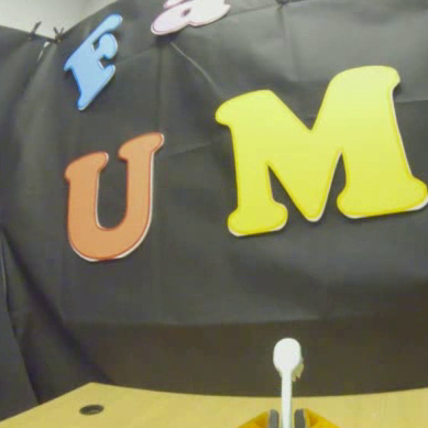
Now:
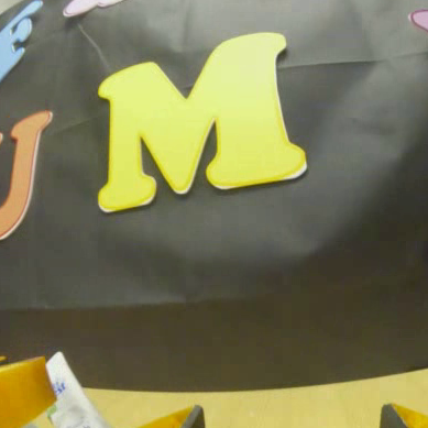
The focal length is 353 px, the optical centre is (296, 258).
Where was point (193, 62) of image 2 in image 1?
[310, 92]
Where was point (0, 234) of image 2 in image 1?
[118, 253]
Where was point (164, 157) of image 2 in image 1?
[294, 186]
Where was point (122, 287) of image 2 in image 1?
[256, 304]
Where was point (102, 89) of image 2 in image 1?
[219, 115]
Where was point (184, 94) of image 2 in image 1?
[307, 125]
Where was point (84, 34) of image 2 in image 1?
[182, 55]
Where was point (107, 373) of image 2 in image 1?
[231, 381]
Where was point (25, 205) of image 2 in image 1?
[145, 225]
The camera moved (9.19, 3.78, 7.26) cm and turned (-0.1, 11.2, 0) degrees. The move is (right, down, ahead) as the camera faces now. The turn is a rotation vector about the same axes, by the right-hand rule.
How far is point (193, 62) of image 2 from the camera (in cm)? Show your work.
Match in image 1: (310, 92)
Lens distortion: too large to triangulate
Estimated depth: about 52.6 cm
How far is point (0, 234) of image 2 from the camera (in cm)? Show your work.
Match in image 1: (118, 253)
Lens distortion: too large to triangulate
Estimated depth: about 52.4 cm
